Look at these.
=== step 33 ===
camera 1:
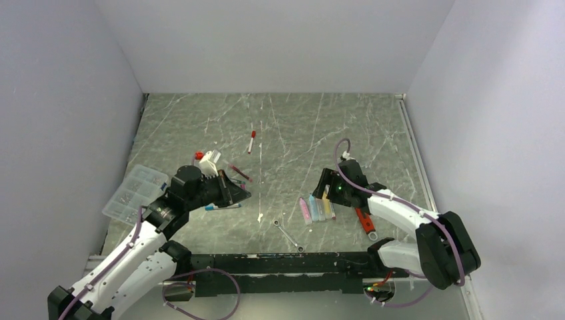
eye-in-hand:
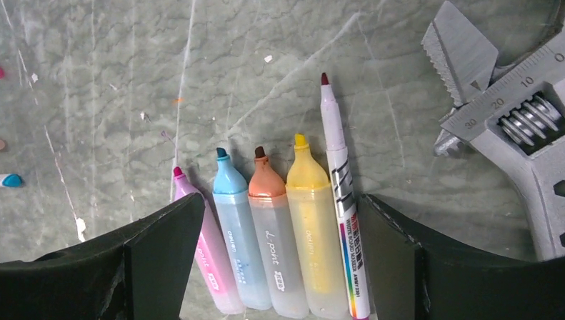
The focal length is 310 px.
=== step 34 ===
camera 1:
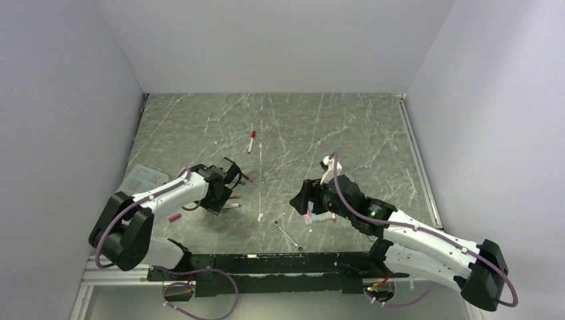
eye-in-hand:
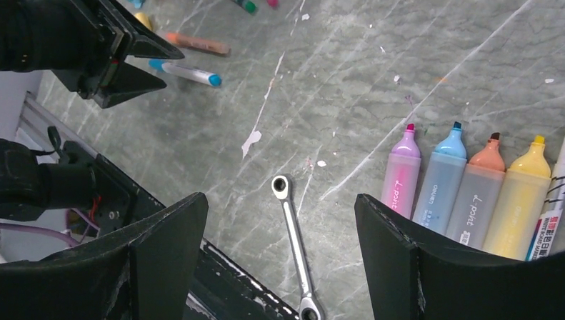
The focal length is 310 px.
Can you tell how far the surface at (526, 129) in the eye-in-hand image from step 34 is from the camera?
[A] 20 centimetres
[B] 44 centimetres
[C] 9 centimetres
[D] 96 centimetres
A

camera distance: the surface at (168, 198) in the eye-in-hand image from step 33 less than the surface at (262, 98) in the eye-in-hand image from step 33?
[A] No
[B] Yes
A

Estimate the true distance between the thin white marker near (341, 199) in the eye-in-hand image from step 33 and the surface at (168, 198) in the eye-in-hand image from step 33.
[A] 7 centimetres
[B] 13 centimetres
B

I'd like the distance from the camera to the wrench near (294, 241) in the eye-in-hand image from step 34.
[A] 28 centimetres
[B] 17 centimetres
A

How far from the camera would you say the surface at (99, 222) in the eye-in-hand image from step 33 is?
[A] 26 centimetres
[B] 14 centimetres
A

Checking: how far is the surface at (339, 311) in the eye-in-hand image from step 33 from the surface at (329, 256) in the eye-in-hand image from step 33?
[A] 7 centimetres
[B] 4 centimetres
B

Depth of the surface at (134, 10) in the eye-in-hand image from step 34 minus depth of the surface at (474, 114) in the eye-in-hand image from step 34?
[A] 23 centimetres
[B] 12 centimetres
A

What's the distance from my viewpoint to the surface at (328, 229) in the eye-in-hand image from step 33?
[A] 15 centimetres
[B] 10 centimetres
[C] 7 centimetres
A

